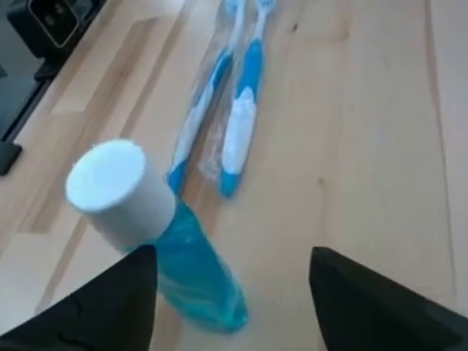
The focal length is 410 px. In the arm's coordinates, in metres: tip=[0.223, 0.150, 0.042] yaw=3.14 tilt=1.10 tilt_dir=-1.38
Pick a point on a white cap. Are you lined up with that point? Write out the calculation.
White cap: pixel (122, 196)
Where the gripper would land, going straight down: (279, 338)
Offset right in the image ≈ -0.017 m
Offset up in the image ≈ 0.004 m
Image right, in the arm's axes = (cos(yaw), sin(yaw)) = (cos(3.14), sin(3.14)) = (-1.000, 0.002)
Image up, in the arm's axes = (-sin(yaw), cos(yaw)) = (-0.002, -1.000)
Move = offset right × image right + offset up × image up = -0.017 × (-1.000, 0.002) + 0.004 × (-0.002, -1.000) = (0.017, -0.004) m
Goal = tip + move = (0.223, 0.150) + (0.017, -0.004) = (0.240, 0.146) m
Length of the move = √(0.017² + (-0.004)²) = 0.017 m
Lined up (within 0.02 m)? 0.017 < 0.02, so yes
